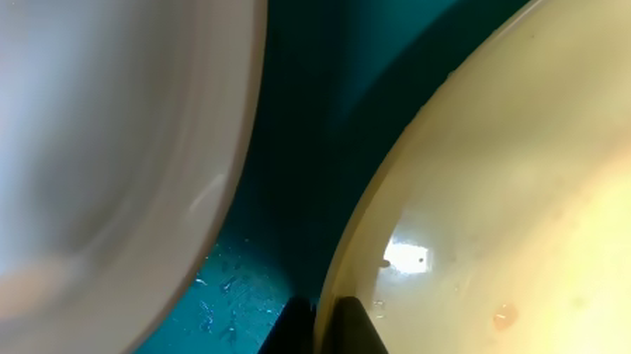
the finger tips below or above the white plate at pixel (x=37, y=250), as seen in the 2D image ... below
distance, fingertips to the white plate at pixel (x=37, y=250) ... 5.7 centimetres
